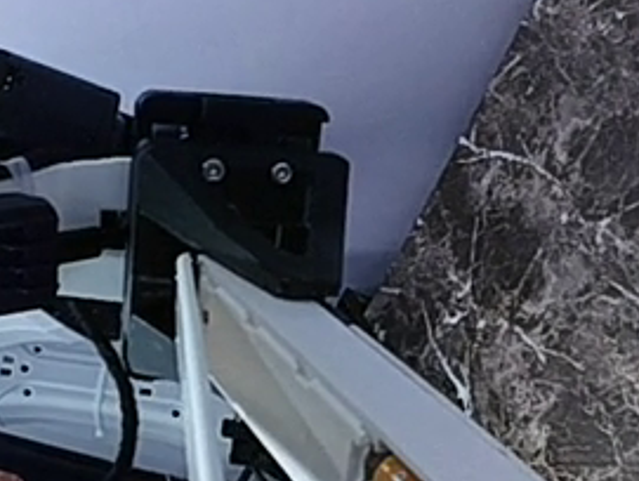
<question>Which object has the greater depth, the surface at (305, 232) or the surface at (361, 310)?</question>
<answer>surface at (361, 310)</answer>
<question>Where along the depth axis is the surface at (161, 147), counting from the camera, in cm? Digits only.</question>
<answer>24.0</answer>
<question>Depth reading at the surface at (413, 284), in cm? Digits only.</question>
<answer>71.3</answer>
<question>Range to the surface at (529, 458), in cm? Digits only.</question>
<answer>50.5</answer>
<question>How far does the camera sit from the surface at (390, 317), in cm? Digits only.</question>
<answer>72.8</answer>
